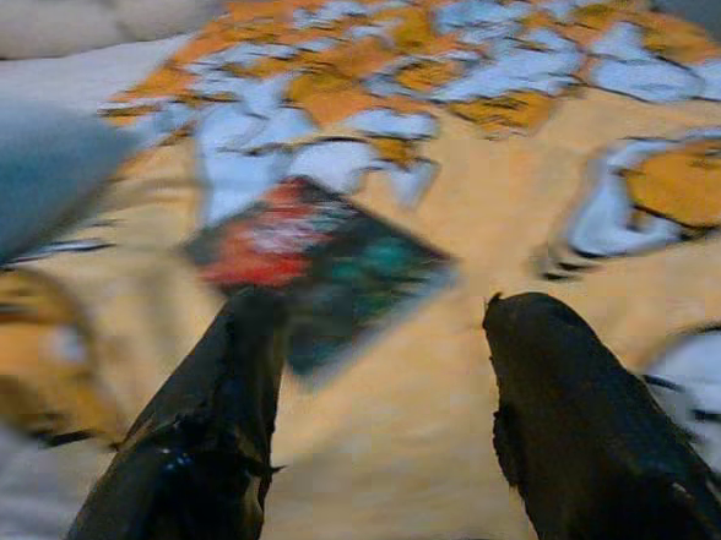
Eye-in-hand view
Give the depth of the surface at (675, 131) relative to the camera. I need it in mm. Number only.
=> 449
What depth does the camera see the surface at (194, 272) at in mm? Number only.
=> 382
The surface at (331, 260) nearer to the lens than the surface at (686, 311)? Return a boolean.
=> False
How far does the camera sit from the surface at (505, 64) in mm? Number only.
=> 665
